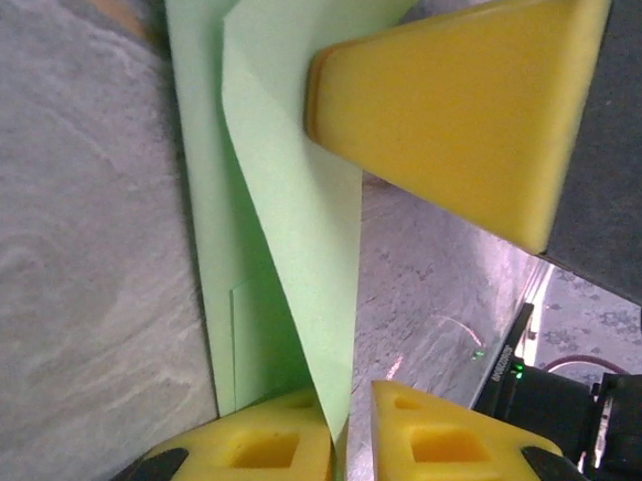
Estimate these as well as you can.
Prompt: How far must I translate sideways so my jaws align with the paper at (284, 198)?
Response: Left 1.1 cm

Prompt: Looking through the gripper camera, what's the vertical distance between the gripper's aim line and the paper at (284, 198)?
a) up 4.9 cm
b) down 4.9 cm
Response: a)

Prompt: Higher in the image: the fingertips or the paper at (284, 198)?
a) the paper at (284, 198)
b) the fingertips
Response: a)

